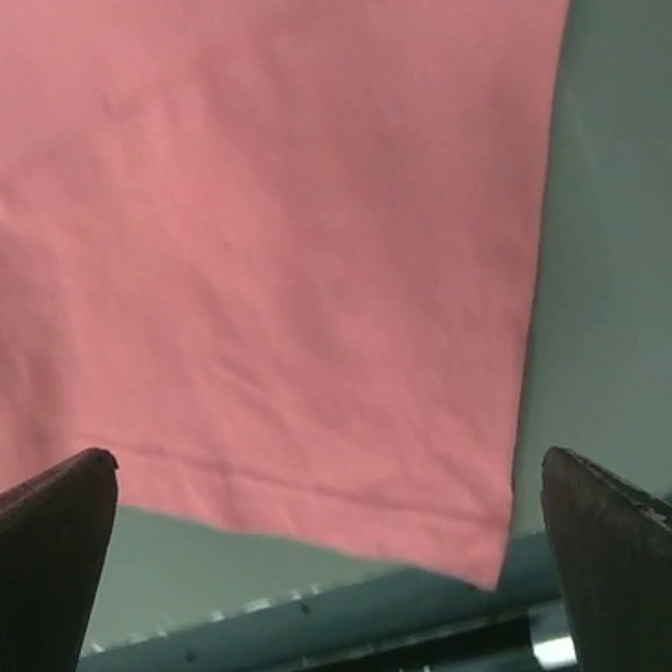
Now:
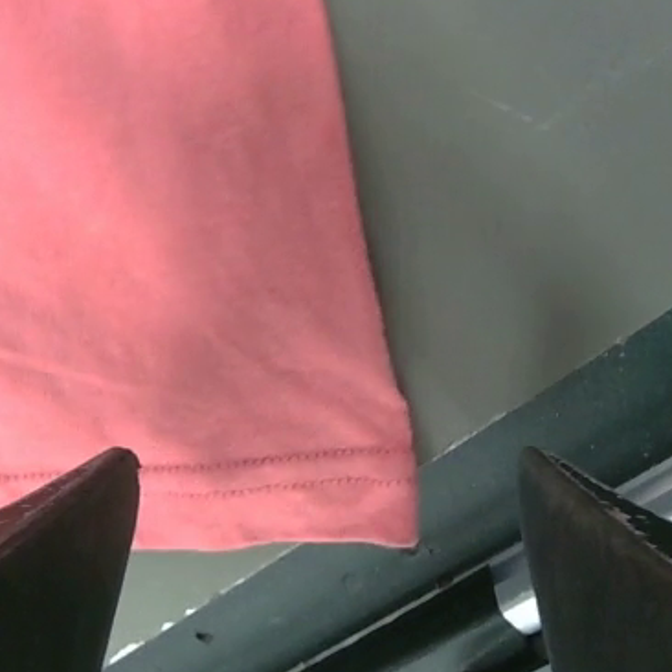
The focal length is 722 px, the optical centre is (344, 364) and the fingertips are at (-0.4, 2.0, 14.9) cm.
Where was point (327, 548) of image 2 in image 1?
[430, 575]
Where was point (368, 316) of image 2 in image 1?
[507, 435]
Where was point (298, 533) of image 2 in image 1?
[417, 560]
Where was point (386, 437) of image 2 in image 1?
[494, 514]
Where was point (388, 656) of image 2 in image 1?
[440, 658]
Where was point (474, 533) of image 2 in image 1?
[526, 588]
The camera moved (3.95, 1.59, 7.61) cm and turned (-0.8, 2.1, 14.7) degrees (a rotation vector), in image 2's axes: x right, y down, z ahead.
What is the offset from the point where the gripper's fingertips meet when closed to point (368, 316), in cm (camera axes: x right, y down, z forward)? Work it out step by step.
Match in image 1: (507, 435)
Lens distortion: small
With the camera's turn undone = (507, 435) rotated by (0.8, -2.1, -14.7) degrees = (491, 385)
Shift in x = 491 − 368 = 123 px
Pixels from centre = 491 − 344 = 147 px
Depth = (focal length × move right − pixels from centre × move ahead) / shift = (722 × 3.95 − 147 × 7.61) / 123 = (2851.9 − 1118.67) / 123 = 1733.23 / 123 = 14.1 cm
Right of the camera = (x − centre x) × depth / focal length = (368 − 344) × 14.1 / 722 = 0.5 cm
Down from the camera = (y − centre y) × depth / focal length = (316 − 364) × 14.1 / 722 = -0.9 cm
From the fingertips = (right, down, depth) − fingertips = (0.5, -0.9, 14.1) − (-0.4, 2.0, 14.9) = (0.9, -2.9, -0.8) cm
Between the fingers? no
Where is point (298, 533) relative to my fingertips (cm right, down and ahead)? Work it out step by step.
Match in image 1: (417, 560)
Lens distortion: small
With the camera's turn undone = (417, 560) rotated by (0.8, -2.1, -14.7) degrees = (436, 527)
Shift in x = 436 − 298 = 138 px
Pixels from centre = 436 − 344 = 92 px
Depth = (focal length × move right − pixels from centre × move ahead) / shift = (722 × 3.95 − 92 × 7.61) / 138 = (2851.9 − 700.12) / 138 = 2151.78 / 138 = 15.6 cm
Right of the camera = (x − centre x) × depth / focal length = (298 − 344) × 15.6 / 722 = -1.0 cm
Down from the camera = (y − centre y) × depth / focal length = (533 − 364) × 15.6 / 722 = 3.7 cm
From the fingertips = (right, down, depth) − fingertips = (-1.0, 3.7, 15.6) − (-0.4, 2.0, 14.9) = (-0.6, 1.7, 0.7) cm
Between the fingers? maybe
